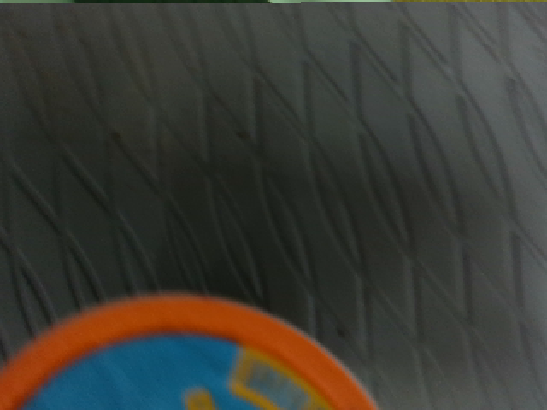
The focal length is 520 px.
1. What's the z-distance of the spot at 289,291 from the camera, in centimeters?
10.0
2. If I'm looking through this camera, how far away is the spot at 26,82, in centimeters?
9.9
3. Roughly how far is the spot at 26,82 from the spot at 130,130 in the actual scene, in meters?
0.021
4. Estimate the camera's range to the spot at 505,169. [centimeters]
10.1
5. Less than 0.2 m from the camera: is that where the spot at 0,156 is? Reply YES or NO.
YES
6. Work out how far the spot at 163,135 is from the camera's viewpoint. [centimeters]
10.0
